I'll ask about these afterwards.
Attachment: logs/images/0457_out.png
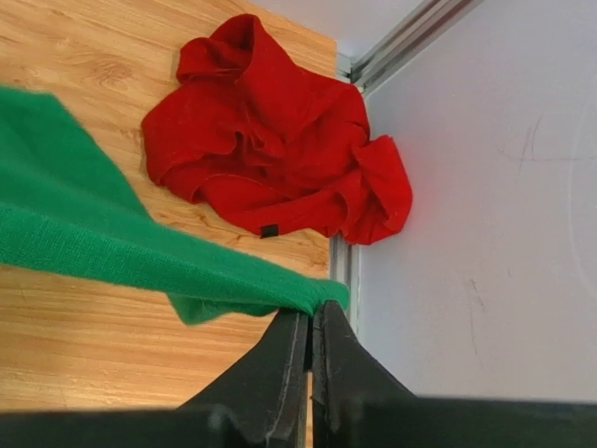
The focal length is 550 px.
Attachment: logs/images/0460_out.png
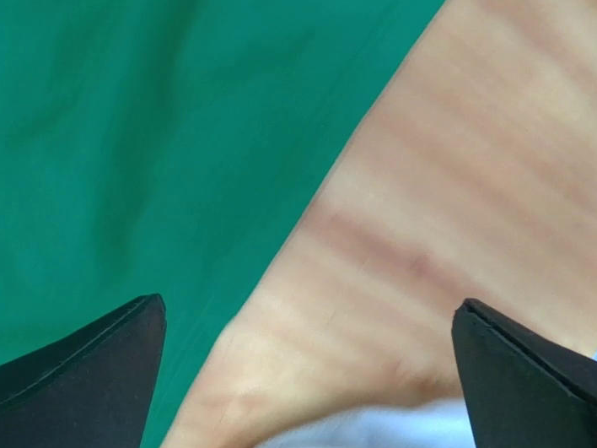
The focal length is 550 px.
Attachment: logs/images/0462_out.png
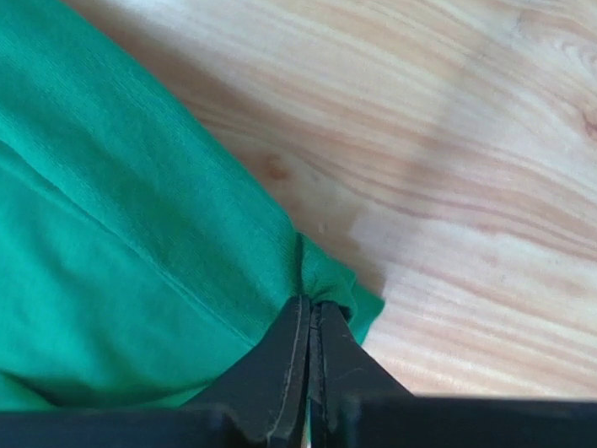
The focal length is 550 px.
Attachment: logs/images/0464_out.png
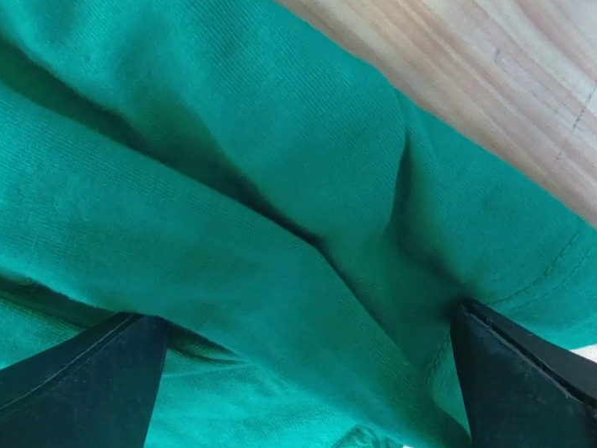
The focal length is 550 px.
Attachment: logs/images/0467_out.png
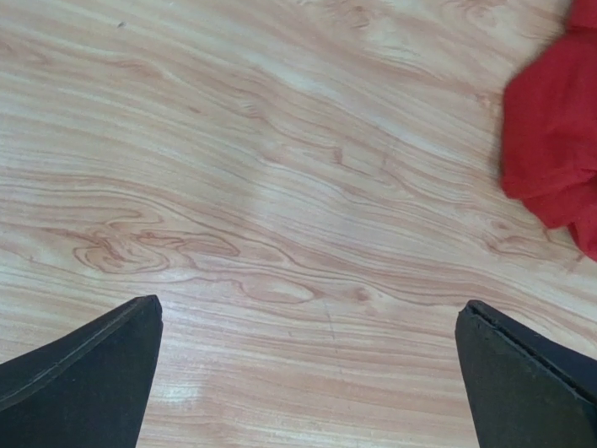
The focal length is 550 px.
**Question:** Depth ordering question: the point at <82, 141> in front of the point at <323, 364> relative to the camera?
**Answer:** Yes

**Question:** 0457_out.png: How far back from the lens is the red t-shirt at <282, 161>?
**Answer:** 51.3 cm

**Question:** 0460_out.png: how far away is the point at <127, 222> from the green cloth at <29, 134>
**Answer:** 5.1 cm

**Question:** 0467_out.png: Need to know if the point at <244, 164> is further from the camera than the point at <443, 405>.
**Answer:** No

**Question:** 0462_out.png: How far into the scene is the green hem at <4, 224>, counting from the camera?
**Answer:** 17.5 cm

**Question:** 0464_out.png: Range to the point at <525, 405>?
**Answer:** 9.6 cm

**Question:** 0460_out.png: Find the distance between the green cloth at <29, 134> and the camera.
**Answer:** 21.6 cm

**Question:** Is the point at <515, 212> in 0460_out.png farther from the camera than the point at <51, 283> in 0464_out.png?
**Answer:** Yes

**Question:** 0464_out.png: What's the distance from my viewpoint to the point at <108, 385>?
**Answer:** 11.0 cm

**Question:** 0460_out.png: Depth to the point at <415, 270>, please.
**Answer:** 28.2 cm

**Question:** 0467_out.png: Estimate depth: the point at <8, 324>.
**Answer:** 26.3 cm

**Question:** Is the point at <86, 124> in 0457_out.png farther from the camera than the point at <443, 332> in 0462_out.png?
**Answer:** Yes

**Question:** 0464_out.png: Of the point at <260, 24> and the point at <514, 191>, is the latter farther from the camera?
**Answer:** Yes

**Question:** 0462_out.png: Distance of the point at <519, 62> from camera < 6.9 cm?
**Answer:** No

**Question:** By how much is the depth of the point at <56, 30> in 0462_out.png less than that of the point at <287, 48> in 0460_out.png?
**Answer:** 8.5 cm

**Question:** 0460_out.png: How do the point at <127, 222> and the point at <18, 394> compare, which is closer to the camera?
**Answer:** The point at <18, 394>

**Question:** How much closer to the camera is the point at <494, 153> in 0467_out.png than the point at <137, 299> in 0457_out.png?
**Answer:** 11.7 cm

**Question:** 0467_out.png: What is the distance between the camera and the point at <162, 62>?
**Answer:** 27.1 cm

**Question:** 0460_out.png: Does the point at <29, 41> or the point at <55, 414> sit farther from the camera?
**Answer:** The point at <29, 41>

